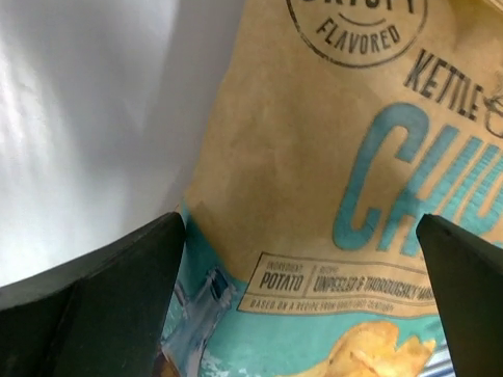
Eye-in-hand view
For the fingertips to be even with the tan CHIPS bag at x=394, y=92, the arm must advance 1.8 cm.
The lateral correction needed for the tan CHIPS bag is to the right.
